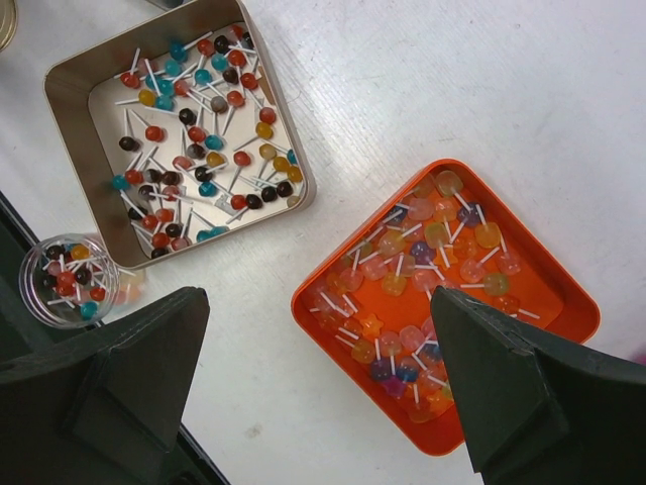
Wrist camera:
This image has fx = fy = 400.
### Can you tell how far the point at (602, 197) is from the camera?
Approx. 348 millimetres.

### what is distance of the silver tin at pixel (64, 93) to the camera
Approx. 349 millimetres.

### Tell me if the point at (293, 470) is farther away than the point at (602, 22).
Yep.

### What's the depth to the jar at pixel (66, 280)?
Approx. 358 millimetres.

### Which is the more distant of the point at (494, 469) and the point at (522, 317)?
The point at (522, 317).

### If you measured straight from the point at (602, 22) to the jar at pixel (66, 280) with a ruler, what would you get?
Approx. 521 millimetres.

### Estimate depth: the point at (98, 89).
Approx. 380 millimetres.

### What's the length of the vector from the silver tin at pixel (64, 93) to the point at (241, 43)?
Approx. 164 millimetres.

